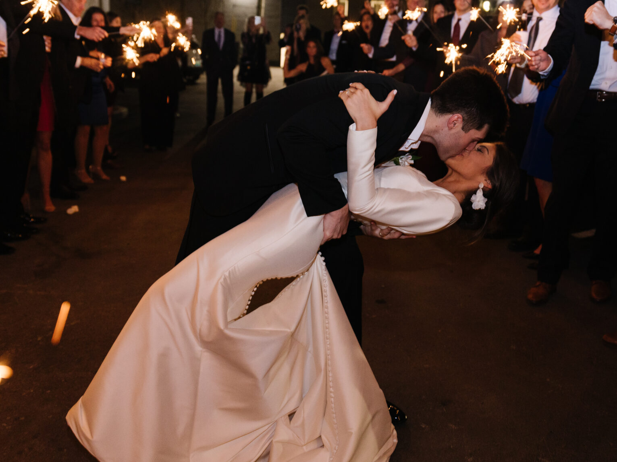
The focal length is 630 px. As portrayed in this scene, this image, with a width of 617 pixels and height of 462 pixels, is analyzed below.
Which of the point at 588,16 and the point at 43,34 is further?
the point at 43,34

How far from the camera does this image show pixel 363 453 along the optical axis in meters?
2.74

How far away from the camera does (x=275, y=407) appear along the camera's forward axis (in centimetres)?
275

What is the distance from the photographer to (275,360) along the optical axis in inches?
105

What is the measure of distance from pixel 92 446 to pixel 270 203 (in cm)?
122

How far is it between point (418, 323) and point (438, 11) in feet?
18.2

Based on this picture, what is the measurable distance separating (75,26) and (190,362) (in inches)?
210

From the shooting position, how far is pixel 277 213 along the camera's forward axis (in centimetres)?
250

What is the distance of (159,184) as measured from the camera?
8.10 m

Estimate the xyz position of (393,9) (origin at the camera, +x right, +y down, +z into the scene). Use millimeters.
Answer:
(1347, -3526, 9776)

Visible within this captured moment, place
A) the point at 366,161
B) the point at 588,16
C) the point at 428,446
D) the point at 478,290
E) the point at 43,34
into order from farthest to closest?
1. the point at 43,34
2. the point at 478,290
3. the point at 588,16
4. the point at 428,446
5. the point at 366,161

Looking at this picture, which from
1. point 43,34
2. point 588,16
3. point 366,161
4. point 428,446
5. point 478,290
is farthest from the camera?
point 43,34

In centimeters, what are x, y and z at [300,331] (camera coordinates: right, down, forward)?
(-3, 43, 273)

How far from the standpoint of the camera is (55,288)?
472 cm

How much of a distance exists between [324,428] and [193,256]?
37.4 inches

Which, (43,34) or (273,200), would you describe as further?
(43,34)

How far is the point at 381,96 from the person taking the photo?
258cm

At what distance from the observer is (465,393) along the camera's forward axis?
3.52m

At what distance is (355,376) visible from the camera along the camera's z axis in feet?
8.89

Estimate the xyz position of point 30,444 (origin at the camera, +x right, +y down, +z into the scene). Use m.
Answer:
(-1.27, 0.97, 2.97)

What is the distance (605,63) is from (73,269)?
173 inches

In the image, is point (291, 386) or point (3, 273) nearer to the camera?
point (291, 386)

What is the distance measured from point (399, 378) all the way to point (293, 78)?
11.7m
